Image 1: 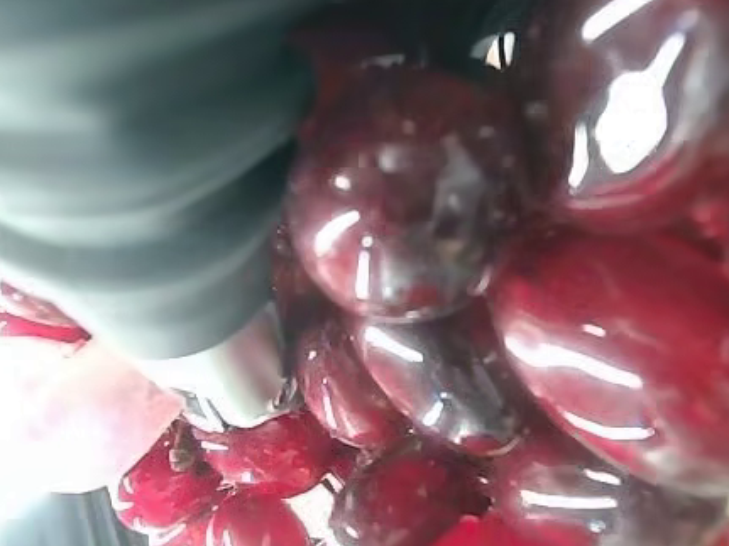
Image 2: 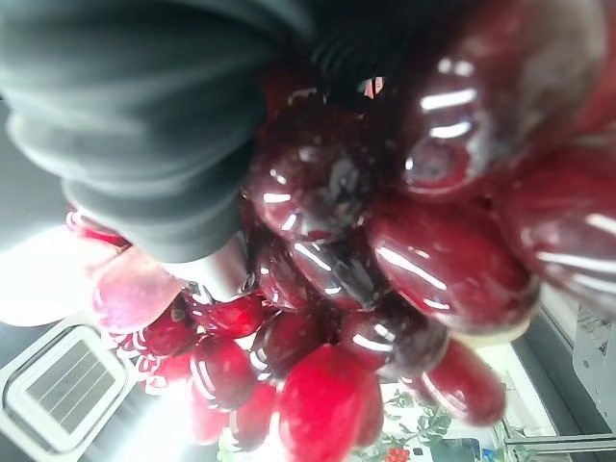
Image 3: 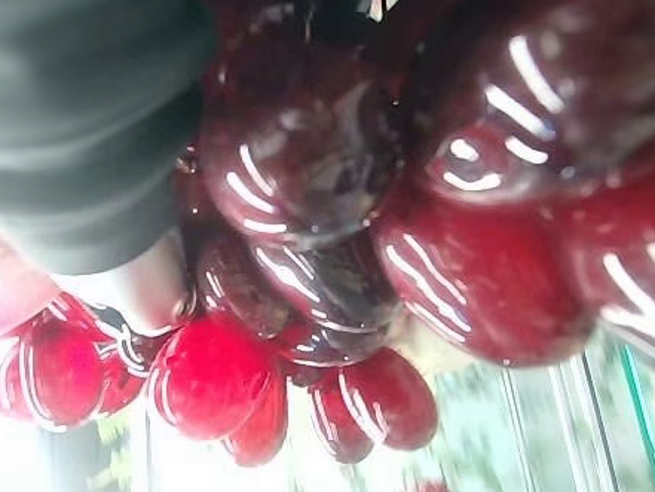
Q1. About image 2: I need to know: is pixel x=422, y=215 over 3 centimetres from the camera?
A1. Yes.

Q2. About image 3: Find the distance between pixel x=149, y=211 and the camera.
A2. 7 centimetres.

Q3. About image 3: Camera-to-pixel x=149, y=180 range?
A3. 6 centimetres.

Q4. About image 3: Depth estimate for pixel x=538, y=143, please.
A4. 6 centimetres.

